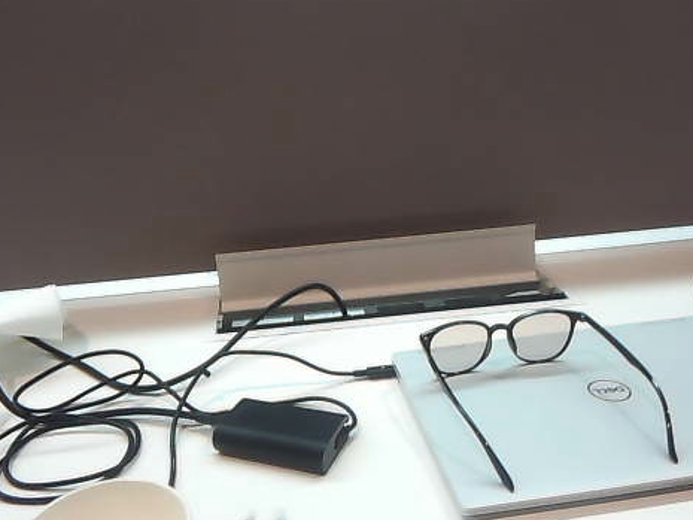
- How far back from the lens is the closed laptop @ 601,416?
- 0.497 m.
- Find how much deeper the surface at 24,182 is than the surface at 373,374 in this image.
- 0.149 m.
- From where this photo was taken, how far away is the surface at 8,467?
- 0.498 m.
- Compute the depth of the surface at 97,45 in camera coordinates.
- 0.705 m.
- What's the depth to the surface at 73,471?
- 0.489 m.
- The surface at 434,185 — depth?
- 0.800 m.
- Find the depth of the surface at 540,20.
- 0.749 m.
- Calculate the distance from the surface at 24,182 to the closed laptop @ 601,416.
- 0.624 m.
